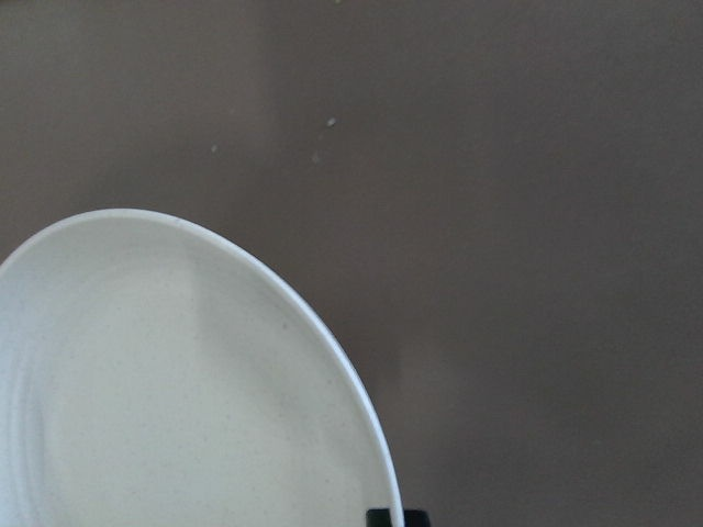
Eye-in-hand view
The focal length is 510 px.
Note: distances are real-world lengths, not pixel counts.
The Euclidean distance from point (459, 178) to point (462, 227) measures 2.0 centimetres.
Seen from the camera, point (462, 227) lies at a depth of 20.7 centimetres.
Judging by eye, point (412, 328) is 21.8 centimetres from the camera.
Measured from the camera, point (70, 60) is 26.2 centimetres away.
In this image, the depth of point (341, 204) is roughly 22.3 centimetres.
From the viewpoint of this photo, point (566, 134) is 19.1 centimetres away.
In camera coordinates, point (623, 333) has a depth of 19.1 centimetres.
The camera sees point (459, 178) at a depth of 20.5 centimetres.
